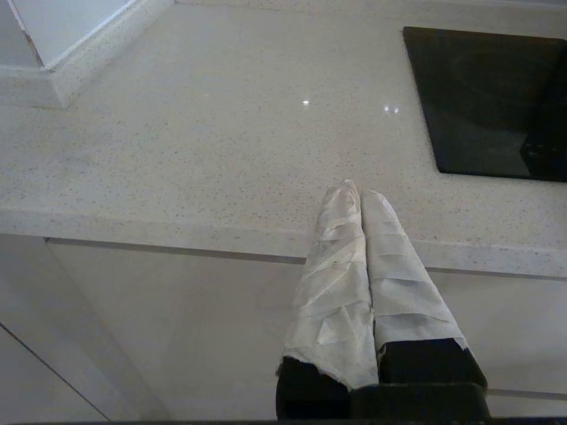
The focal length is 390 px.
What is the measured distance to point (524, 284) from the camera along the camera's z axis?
40.5 centimetres

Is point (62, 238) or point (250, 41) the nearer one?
point (62, 238)

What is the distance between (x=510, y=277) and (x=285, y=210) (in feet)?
0.84

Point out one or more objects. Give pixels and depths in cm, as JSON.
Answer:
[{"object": "pale speckled counter", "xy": [178, 148], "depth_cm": 49.3}]

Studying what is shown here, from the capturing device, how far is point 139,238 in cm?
43.1

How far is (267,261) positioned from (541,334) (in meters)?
0.37

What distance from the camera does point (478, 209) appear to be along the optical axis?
1.297 ft

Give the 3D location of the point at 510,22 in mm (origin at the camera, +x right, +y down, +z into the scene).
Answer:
(461, -387, 739)

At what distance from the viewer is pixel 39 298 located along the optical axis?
0.56 m

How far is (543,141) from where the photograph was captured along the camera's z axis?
0.47 meters

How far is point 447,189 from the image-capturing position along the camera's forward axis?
417mm

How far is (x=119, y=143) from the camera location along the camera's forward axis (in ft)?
1.66

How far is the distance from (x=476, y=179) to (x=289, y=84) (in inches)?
12.35

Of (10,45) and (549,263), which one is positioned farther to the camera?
(10,45)

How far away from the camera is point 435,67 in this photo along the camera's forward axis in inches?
24.16

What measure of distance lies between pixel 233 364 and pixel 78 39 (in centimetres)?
55.3

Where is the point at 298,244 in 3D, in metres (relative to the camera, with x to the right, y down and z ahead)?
(0.017, 0.033, 0.396)

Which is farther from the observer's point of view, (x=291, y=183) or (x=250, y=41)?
(x=250, y=41)
